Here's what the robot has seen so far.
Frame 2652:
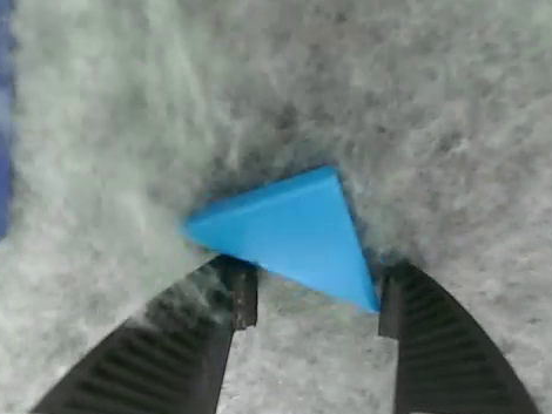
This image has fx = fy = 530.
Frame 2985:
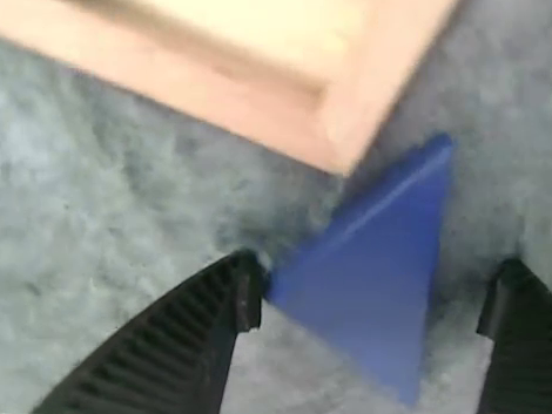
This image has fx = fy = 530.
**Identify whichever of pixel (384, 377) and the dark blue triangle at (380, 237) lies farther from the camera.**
pixel (384, 377)

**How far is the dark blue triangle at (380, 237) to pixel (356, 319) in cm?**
2 cm

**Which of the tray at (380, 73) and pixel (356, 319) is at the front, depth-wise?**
the tray at (380, 73)

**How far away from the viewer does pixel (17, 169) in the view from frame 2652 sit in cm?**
12 cm

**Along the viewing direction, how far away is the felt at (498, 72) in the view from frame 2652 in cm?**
10 cm

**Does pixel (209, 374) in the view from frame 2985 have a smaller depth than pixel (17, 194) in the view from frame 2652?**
yep

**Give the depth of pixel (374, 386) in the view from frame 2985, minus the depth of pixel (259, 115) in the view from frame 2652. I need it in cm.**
3 cm

